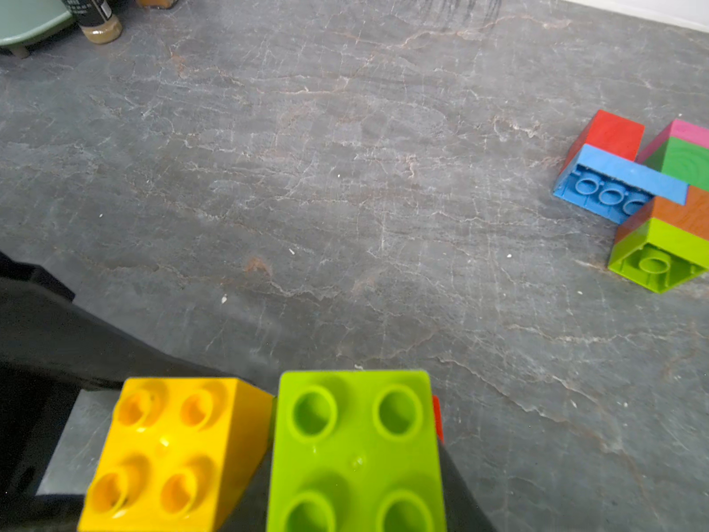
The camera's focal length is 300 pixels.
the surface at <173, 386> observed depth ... 0.080 meters
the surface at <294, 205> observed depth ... 0.226 meters
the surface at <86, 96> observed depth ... 0.286 meters
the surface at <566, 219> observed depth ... 0.217 meters
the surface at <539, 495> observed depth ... 0.148 meters
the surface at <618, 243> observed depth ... 0.199 meters
